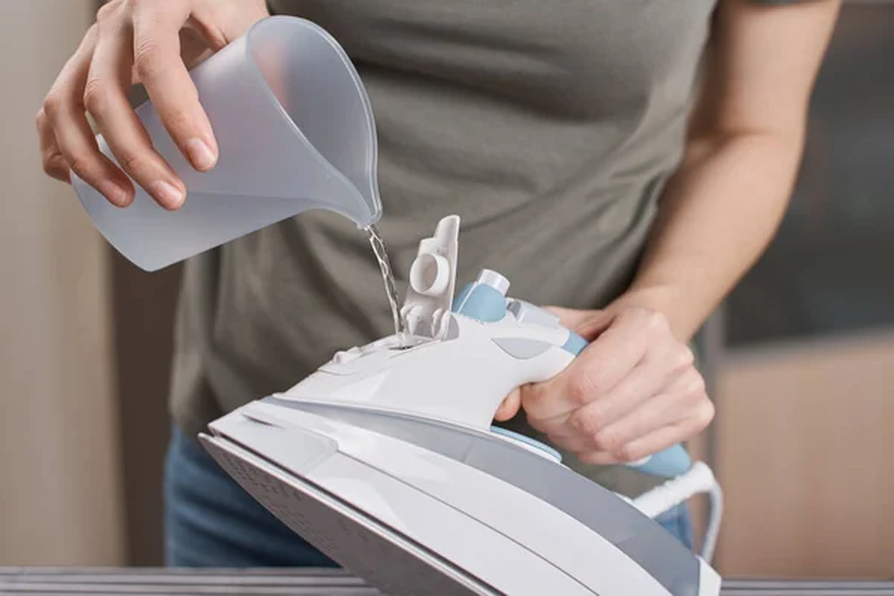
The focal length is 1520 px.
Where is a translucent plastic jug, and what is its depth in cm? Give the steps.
Pixel: (260, 148)
Endpoints: (119, 249), (358, 76)
Size in pixels = sqrt((358 - 119)^2 + (249 - 76)^2) = 295 px
Real size: about 12.5 cm
Depth = focal length * real size / size in pixels = 1520 * 12.5 / 295 = 64.4 cm
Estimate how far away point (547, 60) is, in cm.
79.1
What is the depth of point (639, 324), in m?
0.73
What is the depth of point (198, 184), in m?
0.66
